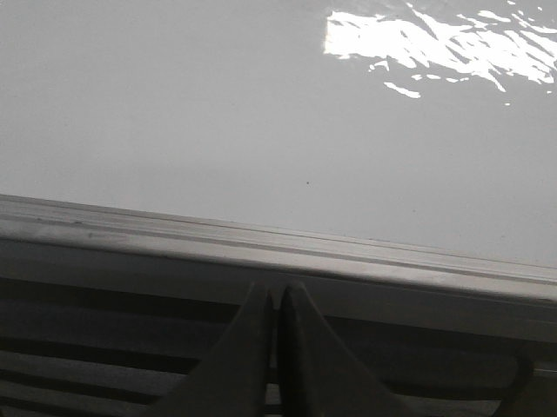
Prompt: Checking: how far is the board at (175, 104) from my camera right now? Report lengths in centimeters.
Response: 20.9 cm.

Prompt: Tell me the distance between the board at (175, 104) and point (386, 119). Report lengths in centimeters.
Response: 10.4 cm.

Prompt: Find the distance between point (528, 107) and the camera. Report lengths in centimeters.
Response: 21.6 cm.

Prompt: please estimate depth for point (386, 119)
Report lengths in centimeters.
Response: 21.3 cm.

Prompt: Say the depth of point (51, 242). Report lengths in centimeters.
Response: 18.0 cm.

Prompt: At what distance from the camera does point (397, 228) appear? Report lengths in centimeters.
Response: 20.9 cm.

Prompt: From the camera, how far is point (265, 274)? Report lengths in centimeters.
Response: 18.8 cm.

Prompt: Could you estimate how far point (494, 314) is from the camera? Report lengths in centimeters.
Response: 20.1 cm.

